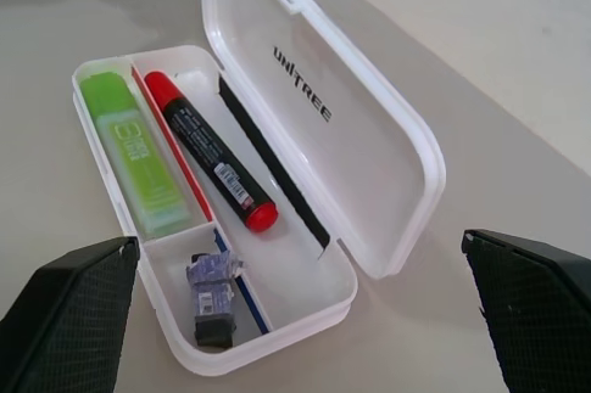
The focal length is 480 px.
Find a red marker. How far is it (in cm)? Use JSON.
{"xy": [252, 205], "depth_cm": 23.3}
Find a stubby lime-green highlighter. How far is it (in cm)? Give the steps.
Location: (157, 206)
Opposite edges: (111, 163), (155, 144)
Span in pixels = sqrt((155 - 111)^2 + (163 - 144)^2) = 48 px
Actual span ≈ 2.4 cm
Distance from the camera = focal length * actual span / span in pixels = 480 * 2.4 / 48 = 24.0 cm
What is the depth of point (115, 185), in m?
0.241
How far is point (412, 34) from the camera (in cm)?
41.9
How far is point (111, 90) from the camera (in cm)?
27.4
